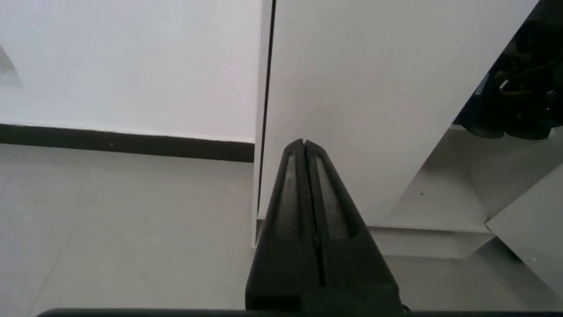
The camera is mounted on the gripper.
Q1. For this image, determine the depth of the spot at pixel 106,232.
(a) 526 millimeters
(b) 1093 millimeters
A1. (a) 526 millimeters

Q2. Give an estimate of the distance between the spot at pixel 121,148 and the spot at pixel 391,201.
(a) 559 millimeters
(b) 1603 millimeters
(c) 794 millimeters
(d) 1128 millimeters
A2. (a) 559 millimeters

Q3. how far away is the spot at pixel 121,148 from the camera in this shot
(a) 895 millimeters
(b) 435 millimeters
(c) 1284 millimeters
(d) 624 millimeters
A3. (d) 624 millimeters

Q4. How long would a straight line from the spot at pixel 111,79 to the spot at pixel 462,99 be?
(a) 290 millimeters
(b) 560 millimeters
A4. (b) 560 millimeters

Q5. Find the depth of the spot at pixel 462,99.
(a) 749 millimeters
(b) 175 millimeters
(c) 461 millimeters
(d) 284 millimeters
A5. (d) 284 millimeters

Q6. What's the z-distance of the spot at pixel 556,193 from the camera?
(a) 384 millimeters
(b) 693 millimeters
A6. (a) 384 millimeters

Q7. depth from camera for the spot at pixel 111,79
(a) 1516 millimeters
(b) 893 millimeters
(c) 525 millimeters
A7. (c) 525 millimeters

Q8. Identify whichever of the spot at pixel 391,201 and the spot at pixel 218,106 lies farther from the camera.
(a) the spot at pixel 218,106
(b) the spot at pixel 391,201
A8. (a) the spot at pixel 218,106

